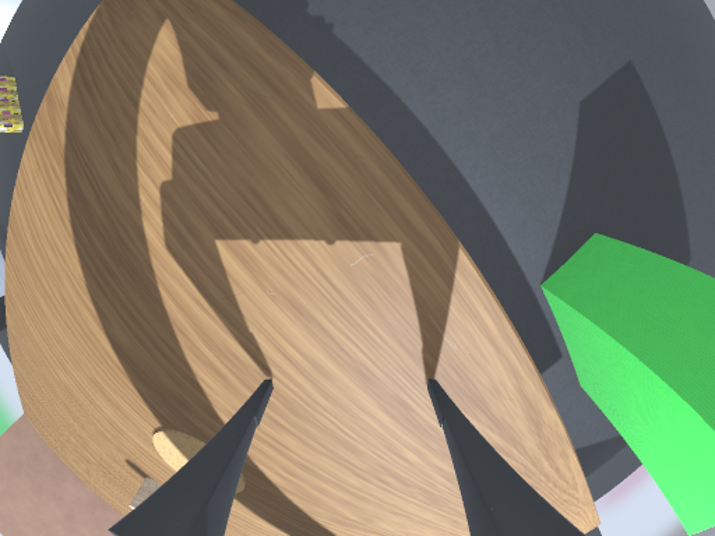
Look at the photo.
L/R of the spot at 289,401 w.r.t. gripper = Left
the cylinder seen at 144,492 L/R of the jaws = Left
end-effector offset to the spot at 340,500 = Left by 1.2cm, down by 15.8cm and forward by 1.0cm
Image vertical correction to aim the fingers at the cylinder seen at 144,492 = Down
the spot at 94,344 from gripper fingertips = 22.3cm
